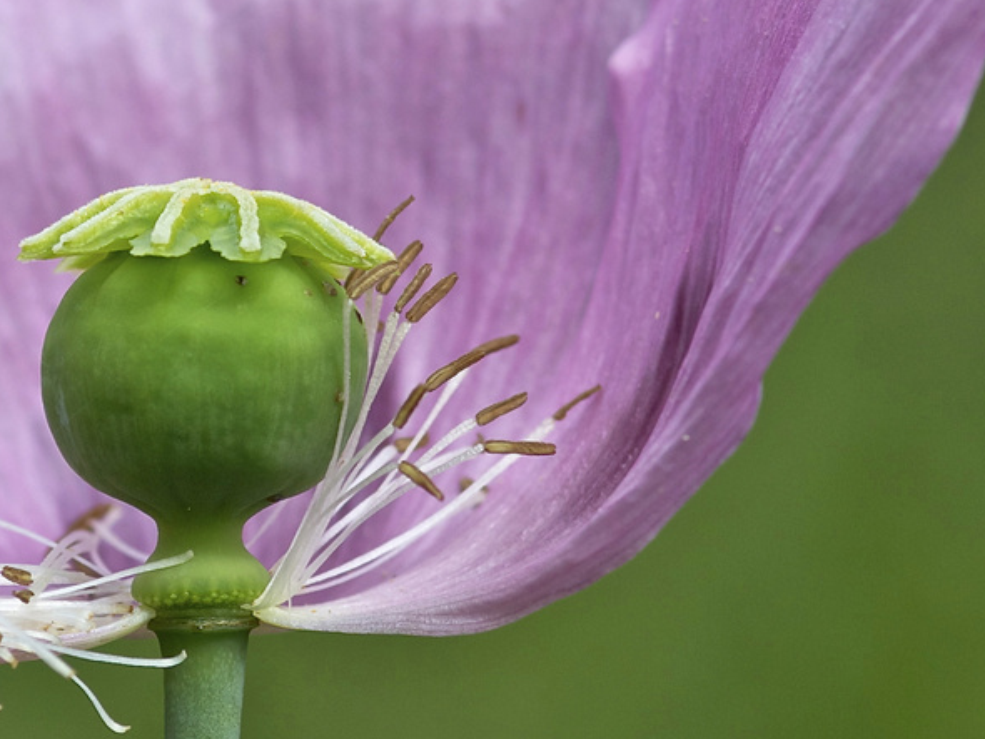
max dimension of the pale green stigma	16 millimeters
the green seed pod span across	14 millimeters
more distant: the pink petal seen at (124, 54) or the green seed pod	The pink petal
